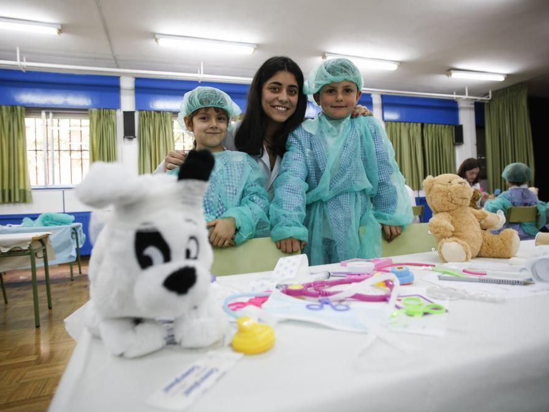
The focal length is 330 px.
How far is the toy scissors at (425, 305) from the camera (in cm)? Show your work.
Edge pixels: (399, 309), (443, 305)
True size parallel to the image plane ≈ 7.5 cm
Size in the image = sqrt((443 - 399)^2 + (309 - 305)^2) = 44 px
Depth = focal length * true size / size in the image = 330 * 7.5 / 44 = 56.2 cm
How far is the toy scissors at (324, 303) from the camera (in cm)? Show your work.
Edge pixels: (306, 305), (350, 307)
True size parallel to the image plane ≈ 7.8 cm
Size in the image = sqrt((350 - 306)^2 + (307 - 305)^2) = 44 px
Depth = focal length * true size / size in the image = 330 * 7.8 / 44 = 58.5 cm
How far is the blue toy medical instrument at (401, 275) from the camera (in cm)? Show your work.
Edge pixels: (390, 272), (413, 272)
True size parallel to the image plane ≈ 5.2 cm
Size in the image = 413 - 390 = 23 px
Depth = focal length * true size / size in the image = 330 * 5.2 / 23 = 74.6 cm
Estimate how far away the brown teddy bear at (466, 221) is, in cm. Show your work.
Edge pixels: (429, 230), (516, 231)
True size parallel to the image plane ≈ 27.2 cm
Size in the image = sqrt((516 - 429)^2 + (231 - 230)^2) = 87 px
Depth = focal length * true size / size in the image = 330 * 27.2 / 87 = 103.2 cm
